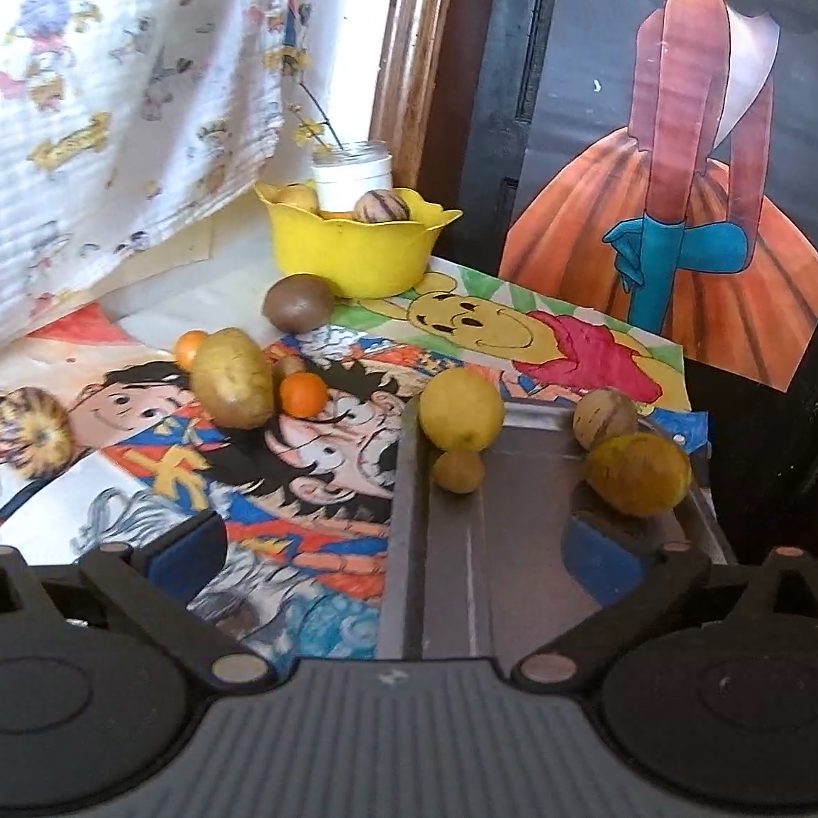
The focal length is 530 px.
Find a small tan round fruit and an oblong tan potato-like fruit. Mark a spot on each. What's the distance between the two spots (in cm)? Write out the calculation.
Small tan round fruit: pixel (459, 470), depth ≈ 30.6 cm
Oblong tan potato-like fruit: pixel (232, 378), depth ≈ 30.9 cm
Difference across the image ≈ 14.7 cm
Depth difference = 30.9 - 30.6 = 0.3 cm
Total distance = √(difference across the image² + depth difference²) = √(14.7² + 0.3²) = 14.7 cm
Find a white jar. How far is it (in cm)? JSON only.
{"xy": [352, 174], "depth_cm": 47.8}
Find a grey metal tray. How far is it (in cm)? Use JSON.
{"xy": [532, 534], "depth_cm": 28.6}
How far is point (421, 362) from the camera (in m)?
0.441
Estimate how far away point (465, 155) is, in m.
0.812
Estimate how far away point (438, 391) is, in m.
0.333
